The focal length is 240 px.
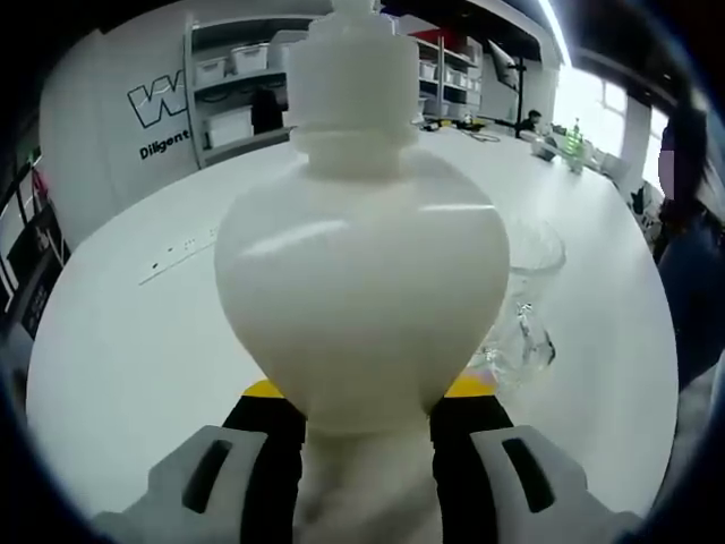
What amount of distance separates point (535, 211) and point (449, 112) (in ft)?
12.816

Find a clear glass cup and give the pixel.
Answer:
[527, 289]

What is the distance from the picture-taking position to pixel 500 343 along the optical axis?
148 millimetres

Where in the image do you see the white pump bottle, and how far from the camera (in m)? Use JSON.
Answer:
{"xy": [360, 261], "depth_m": 0.049}

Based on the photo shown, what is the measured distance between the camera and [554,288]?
0.184 meters

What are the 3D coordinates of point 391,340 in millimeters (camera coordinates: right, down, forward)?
(6, 16, 56)

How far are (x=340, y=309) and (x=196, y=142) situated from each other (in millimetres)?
2131

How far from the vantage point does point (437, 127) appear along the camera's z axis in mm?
913

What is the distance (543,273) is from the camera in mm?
199

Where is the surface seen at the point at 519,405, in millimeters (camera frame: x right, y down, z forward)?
(95, 83, 111)

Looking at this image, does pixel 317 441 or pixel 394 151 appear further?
pixel 317 441

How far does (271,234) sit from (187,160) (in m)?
2.839

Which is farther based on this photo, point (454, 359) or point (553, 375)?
point (553, 375)

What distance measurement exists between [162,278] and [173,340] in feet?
0.371

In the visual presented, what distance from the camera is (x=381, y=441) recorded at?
0.348 feet

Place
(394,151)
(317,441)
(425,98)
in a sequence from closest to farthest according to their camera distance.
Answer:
(394,151) → (317,441) → (425,98)

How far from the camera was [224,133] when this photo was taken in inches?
61.10

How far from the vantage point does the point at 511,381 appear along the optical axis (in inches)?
4.91

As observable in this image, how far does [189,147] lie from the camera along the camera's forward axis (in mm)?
1733
